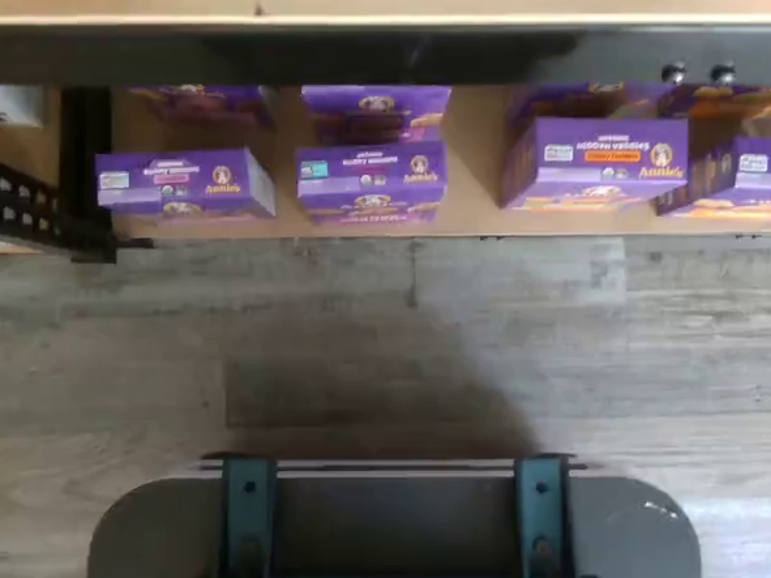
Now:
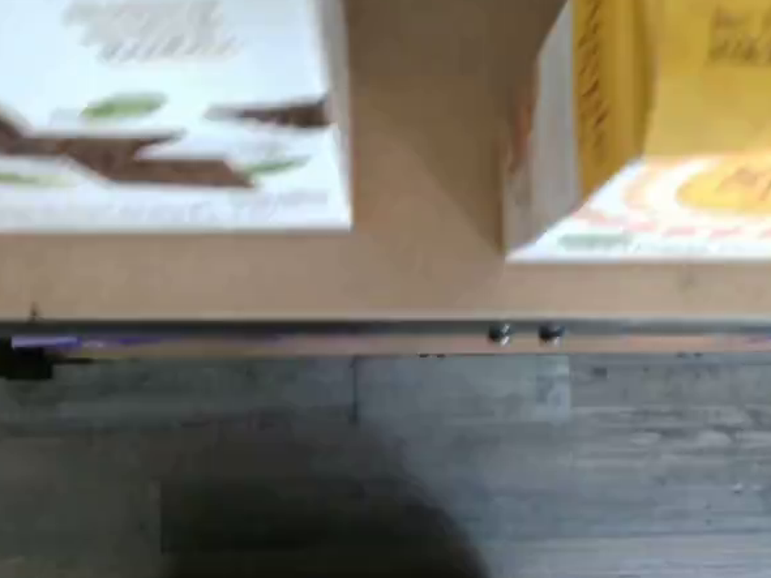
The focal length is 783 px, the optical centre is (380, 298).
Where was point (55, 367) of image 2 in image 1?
[119, 251]
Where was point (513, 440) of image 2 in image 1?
[568, 323]
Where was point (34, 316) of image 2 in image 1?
[258, 18]
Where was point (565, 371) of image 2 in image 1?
[620, 256]
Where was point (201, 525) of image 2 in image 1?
[264, 403]
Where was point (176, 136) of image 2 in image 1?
out of view
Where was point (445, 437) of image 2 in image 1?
[501, 320]
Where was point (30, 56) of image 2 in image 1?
out of view
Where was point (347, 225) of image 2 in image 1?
out of view
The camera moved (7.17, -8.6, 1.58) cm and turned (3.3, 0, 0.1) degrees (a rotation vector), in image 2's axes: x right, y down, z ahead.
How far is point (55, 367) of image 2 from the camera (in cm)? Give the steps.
Same point in image 1: (119, 251)
Lens distortion: small
With the camera's turn undone = (119, 251) rotated by (-3.3, 0, -0.1) degrees = (119, 297)
Parallax in y = 297 - 367 = -70 px
Pixels from centre = 297 - 298 = -1 px
Depth = (focal length × move down - pixels from centre × move ahead) / parallax = (783 × (-8.6) - (-1) × 1.58) / (-70) = (-6733.8 - (-1.58)) / (-70) = -6732.22 / (-70) = 96.2 cm
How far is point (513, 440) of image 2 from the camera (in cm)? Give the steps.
Same point in image 1: (568, 323)
Lens distortion: small
With the camera's turn undone = (568, 323) rotated by (-3.3, 0, -0.1) degrees = (569, 368)
Parallax in y = 368 - 440 = -72 px
Pixels from centre = 368 - 298 = 70 px
Depth = (focal length × move down - pixels from centre × move ahead) / parallax = (783 × (-8.6) - 70 × 1.58) / (-72) = (-6733.8 - 110.6) / (-72) = -6844.4 / (-72) = 95.1 cm
